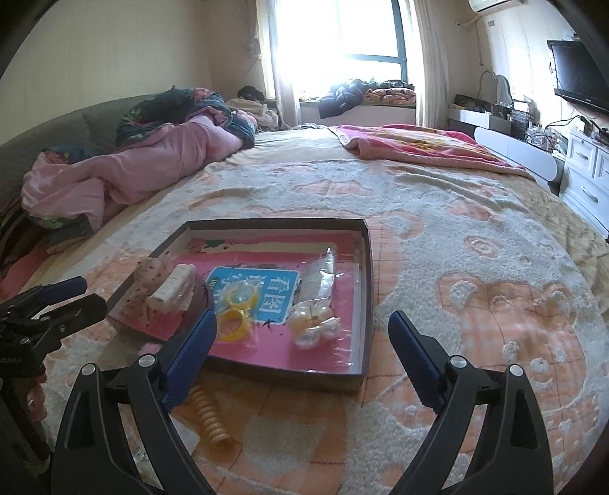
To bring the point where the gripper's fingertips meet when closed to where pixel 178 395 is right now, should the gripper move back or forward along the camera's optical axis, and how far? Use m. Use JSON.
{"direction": "back", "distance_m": 0.067}

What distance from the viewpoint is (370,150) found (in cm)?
67.2

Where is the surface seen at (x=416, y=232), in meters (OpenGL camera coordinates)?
(0.184, 0.028, -0.342)

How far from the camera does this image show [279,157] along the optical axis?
857 mm

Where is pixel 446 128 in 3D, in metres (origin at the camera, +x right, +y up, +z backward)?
(1.746, 1.466, -2.151)

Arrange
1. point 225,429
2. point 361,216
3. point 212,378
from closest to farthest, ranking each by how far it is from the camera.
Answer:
point 225,429, point 212,378, point 361,216

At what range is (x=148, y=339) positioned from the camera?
179 mm

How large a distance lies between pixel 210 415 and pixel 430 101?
298.6cm

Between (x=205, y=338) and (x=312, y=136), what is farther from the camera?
(x=312, y=136)

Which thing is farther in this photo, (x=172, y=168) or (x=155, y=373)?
(x=172, y=168)

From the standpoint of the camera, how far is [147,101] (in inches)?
34.14

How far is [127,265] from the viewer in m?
0.352

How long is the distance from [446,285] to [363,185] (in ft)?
1.104

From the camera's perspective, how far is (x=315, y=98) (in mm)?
2473

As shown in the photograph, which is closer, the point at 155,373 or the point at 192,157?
the point at 155,373

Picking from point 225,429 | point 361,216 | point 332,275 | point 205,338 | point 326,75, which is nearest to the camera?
point 205,338

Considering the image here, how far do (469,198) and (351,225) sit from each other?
0.339 metres

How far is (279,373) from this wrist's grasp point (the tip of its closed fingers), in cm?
5.7

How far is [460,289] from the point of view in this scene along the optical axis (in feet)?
0.760

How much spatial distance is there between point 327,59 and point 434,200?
312.0 centimetres

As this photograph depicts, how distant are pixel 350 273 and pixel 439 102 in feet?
9.430

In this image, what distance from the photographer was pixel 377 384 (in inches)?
6.36

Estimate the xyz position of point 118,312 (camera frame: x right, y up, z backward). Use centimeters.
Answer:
(-23.8, -8.1, -22.6)

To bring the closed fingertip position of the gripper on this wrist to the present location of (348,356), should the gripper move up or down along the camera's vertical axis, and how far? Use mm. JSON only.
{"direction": "down", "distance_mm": 58}

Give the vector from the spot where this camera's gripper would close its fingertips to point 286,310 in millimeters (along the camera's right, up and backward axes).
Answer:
(-18, -28, -112)

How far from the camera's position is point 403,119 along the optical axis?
225.8 cm
